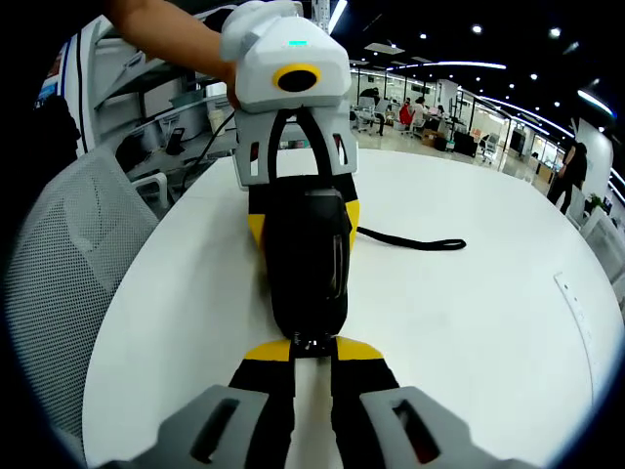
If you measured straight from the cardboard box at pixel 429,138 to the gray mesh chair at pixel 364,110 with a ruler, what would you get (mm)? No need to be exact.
1542
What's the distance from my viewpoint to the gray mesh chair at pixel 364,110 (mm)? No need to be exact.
3828
